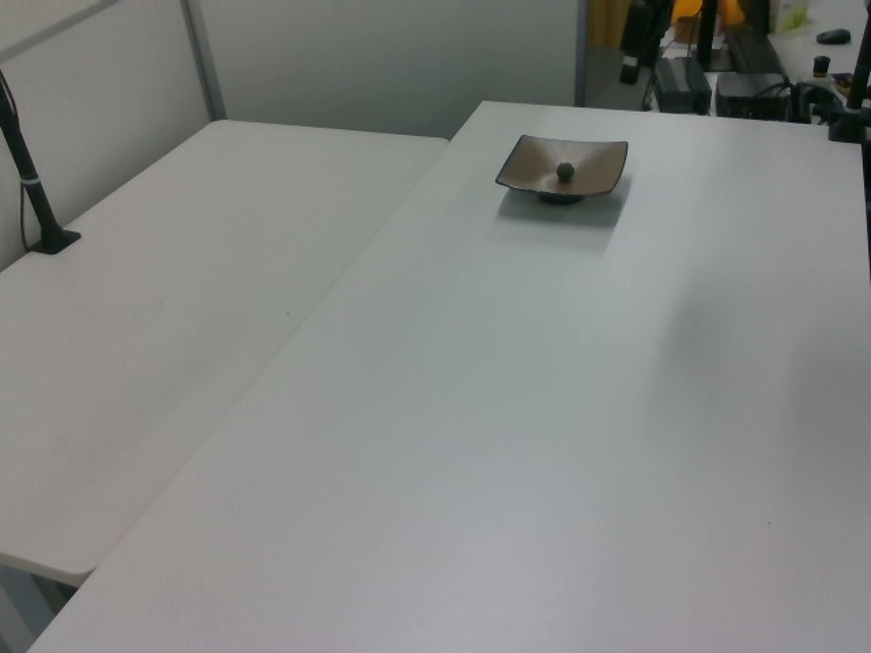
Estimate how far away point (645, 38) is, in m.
1.047
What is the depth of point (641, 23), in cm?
101.6
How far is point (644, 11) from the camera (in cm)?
101.0
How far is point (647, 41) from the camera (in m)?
1.051
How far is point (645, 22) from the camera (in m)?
1.014
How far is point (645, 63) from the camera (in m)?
1.149
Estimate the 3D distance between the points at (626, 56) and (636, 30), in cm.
4.1
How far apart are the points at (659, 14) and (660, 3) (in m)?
0.016
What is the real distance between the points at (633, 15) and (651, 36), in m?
0.044
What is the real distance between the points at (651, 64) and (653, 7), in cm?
12.4
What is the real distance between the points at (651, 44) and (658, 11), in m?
0.087
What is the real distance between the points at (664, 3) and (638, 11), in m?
0.081
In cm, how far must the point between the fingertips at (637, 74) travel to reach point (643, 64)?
4.4
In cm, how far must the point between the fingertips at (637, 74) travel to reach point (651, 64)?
4.4
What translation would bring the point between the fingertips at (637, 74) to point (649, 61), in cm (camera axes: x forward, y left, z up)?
2.8, -2.4, 2.5
